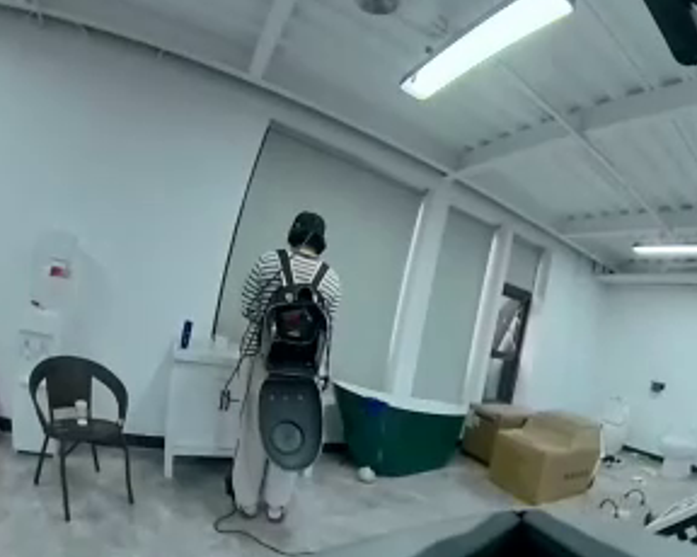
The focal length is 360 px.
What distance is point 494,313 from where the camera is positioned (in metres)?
3.774

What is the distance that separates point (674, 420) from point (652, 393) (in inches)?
17.87

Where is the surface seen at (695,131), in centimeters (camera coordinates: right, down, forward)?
(216.0, -113.5, 166.7)

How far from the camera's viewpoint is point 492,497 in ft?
7.563

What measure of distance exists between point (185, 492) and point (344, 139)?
111.61 inches

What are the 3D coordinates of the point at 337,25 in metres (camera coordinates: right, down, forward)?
(-0.177, -1.573, 2.240)

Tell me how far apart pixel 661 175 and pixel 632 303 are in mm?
2285

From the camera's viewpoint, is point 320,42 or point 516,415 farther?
point 516,415

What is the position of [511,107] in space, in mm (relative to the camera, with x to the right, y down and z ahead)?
(1081, -1295, 2427)

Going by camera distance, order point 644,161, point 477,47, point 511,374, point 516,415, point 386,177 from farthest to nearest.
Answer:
point 511,374
point 386,177
point 516,415
point 644,161
point 477,47

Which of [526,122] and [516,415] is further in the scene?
[516,415]

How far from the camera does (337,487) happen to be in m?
2.391

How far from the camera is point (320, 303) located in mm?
1927

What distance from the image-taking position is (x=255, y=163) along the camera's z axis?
3077 mm

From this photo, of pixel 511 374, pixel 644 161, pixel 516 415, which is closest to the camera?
pixel 644 161

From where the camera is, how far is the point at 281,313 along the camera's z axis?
1894 millimetres

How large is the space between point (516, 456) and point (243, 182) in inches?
116.96

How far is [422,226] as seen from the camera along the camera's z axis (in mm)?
3535

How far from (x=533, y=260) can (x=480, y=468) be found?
2.685m

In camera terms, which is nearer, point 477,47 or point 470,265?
point 477,47

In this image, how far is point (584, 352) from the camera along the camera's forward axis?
4.201 meters

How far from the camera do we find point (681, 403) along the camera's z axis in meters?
2.939

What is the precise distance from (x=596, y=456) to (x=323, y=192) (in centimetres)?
327.0
